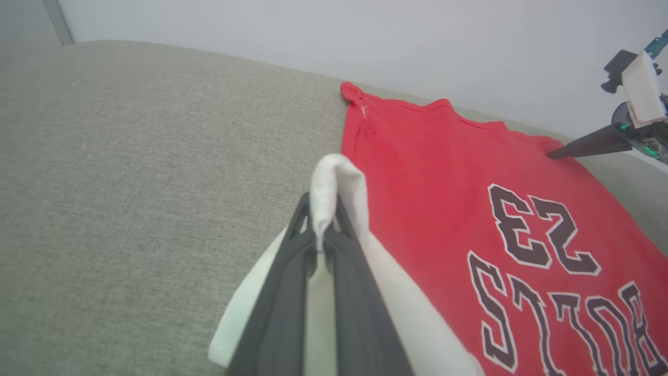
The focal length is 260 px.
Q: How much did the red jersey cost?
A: I can't tell the red jersey's price from a photo.
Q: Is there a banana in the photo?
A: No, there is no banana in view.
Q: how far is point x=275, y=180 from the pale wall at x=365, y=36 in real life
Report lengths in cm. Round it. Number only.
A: 44
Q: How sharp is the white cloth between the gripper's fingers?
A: Slightly blurry.
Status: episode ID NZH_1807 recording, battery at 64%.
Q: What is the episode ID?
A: The episode ID is NZH_1807.
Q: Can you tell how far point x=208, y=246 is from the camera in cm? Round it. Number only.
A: 16
